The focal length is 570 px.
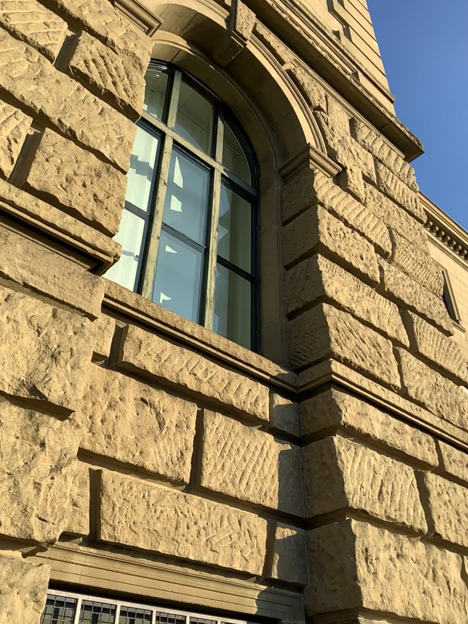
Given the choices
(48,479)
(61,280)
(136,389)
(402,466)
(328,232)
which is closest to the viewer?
(48,479)

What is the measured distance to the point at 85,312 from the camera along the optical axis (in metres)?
2.60

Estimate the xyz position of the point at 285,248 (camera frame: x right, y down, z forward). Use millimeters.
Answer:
(423, -527, 4652)

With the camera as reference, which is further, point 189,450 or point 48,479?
point 189,450

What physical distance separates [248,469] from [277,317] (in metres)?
1.40

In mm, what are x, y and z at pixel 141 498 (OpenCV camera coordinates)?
(-439, 884, 2722)

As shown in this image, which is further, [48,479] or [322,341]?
[322,341]

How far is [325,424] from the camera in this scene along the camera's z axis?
3.58 m

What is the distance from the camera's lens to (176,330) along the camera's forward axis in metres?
3.38

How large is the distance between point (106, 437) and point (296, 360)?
1611 millimetres

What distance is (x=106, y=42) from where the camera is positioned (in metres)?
3.65

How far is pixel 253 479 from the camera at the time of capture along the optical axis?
3269 millimetres

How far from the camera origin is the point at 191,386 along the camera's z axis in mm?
3243

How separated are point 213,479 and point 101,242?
4.54 feet

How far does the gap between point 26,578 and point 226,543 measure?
1290mm

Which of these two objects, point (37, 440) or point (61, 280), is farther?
point (61, 280)

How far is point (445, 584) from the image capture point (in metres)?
3.41

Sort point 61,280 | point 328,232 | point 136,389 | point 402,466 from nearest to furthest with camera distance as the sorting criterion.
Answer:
point 61,280, point 136,389, point 402,466, point 328,232

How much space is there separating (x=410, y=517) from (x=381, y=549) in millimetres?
459

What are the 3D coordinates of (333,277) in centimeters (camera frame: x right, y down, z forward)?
(77, -27, 436)

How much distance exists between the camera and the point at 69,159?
115 inches

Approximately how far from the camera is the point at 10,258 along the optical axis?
8.03ft

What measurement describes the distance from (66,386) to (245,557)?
142 centimetres
